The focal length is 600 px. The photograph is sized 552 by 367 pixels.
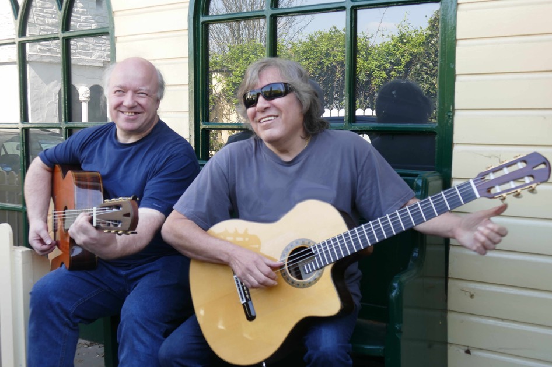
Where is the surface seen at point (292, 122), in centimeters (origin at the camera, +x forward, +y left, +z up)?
(244, -7, 25)

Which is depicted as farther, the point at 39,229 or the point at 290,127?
the point at 39,229

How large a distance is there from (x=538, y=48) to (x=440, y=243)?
90cm

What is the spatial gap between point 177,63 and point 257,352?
78.9 inches

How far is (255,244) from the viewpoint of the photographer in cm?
233

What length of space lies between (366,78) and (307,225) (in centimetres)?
103

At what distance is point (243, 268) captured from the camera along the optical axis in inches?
88.6

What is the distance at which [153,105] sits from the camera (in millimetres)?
2873

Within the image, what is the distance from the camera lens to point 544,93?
2432mm

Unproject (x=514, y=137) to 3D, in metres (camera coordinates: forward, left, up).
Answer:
(2.51, -1.00, 0.19)

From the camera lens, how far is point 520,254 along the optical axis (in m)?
2.55

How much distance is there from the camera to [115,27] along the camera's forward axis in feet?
12.6

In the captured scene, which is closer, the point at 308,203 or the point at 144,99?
the point at 308,203

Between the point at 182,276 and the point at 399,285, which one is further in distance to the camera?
the point at 182,276

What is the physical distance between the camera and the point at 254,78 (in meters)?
2.49

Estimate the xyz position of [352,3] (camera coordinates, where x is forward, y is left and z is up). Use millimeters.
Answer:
(2936, -377, 888)

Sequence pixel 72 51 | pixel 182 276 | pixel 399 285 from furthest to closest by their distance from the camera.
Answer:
pixel 72 51, pixel 182 276, pixel 399 285

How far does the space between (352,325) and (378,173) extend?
1.95 ft

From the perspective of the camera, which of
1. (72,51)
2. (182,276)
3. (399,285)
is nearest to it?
(399,285)

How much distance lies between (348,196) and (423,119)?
26.4 inches

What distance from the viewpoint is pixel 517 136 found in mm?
2502

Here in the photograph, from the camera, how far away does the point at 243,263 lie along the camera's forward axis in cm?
225

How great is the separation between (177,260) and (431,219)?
1172mm
